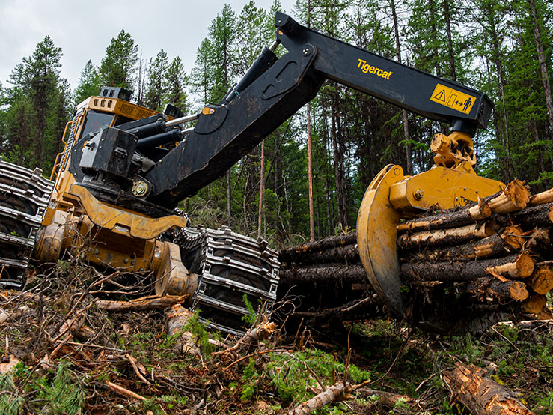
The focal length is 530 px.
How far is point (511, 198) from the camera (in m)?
3.854
